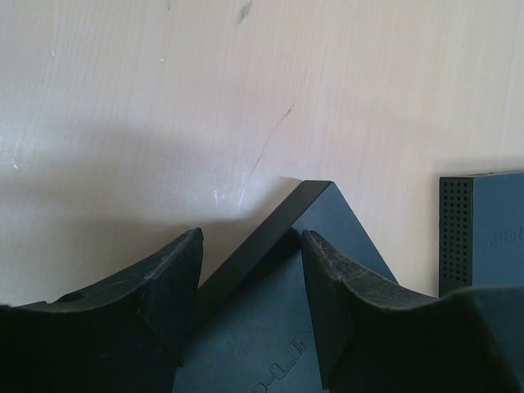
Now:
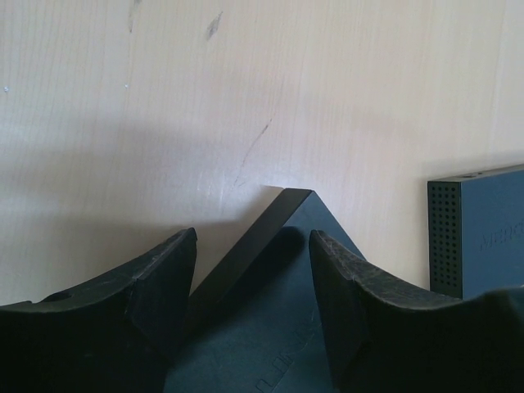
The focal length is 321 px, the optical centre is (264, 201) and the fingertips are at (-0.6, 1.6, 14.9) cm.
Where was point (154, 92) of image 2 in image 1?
[187, 68]
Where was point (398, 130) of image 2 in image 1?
[413, 127]
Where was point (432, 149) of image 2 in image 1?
[445, 146]
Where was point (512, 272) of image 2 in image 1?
[521, 272]
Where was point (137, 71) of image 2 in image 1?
[172, 47]
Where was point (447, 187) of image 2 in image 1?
[459, 183]
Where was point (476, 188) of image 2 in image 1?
[489, 185]
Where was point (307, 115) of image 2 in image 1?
[327, 104]
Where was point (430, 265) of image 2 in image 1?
[439, 260]
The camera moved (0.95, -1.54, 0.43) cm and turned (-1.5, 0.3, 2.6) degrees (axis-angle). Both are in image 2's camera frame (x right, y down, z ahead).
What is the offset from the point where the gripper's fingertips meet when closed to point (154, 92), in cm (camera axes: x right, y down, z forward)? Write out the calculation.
Match in image 1: (187, 68)
Lens distortion: small
With the camera's turn undone = (187, 68) rotated by (1.5, -0.3, -2.6) degrees = (178, 62)
Shift in y = 62 − 92 = -30 px
Pixels from centre = 62 − 201 = -139 px
Depth = (focal length × move down − pixels from centre × move ahead) ÷ shift = (321 × (-1.54) − (-139) × 0.43) ÷ (-30) = (-494.34 − (-59.77)) ÷ (-30) = -434.57 ÷ (-30) = 14.5 cm
Right of the camera = (x − centre x) × depth ÷ focal length = (154 − 264) × 14.5 ÷ 321 = -5.0 cm
Down from the camera = (y − centre y) × depth ÷ focal length = (92 − 201) × 14.5 ÷ 321 = -4.9 cm
From the fingertips = (right, down, depth) − fingertips = (-5.0, -4.9, 14.5) − (-0.6, 1.6, 14.9) = (-4.4, -6.5, -0.4) cm
Is that point where the fingertips would close? no
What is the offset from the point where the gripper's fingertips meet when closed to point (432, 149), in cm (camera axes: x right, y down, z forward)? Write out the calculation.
Match in image 1: (445, 146)
Lens distortion: small
With the camera's turn undone = (445, 146) rotated by (1.5, -0.3, -2.6) degrees = (441, 129)
Shift in y = 129 − 149 = -20 px
Pixels from centre = 129 − 201 = -72 px
Depth = (focal length × move down − pixels from centre × move ahead) ÷ shift = (321 × (-1.54) − (-72) × 0.43) ÷ (-20) = (-494.34 − (-30.96)) ÷ (-20) = -463.38 ÷ (-20) = 23.2 cm
Right of the camera = (x − centre x) × depth ÷ focal length = (432 − 264) × 23.2 ÷ 321 = 12.1 cm
Down from the camera = (y − centre y) × depth ÷ focal length = (149 − 201) × 23.2 ÷ 321 = -3.8 cm
From the fingertips = (right, down, depth) − fingertips = (12.1, -3.8, 23.2) − (-0.6, 1.6, 14.9) = (12.7, -5.4, 8.3) cm
Is that point where the fingertips would close? no
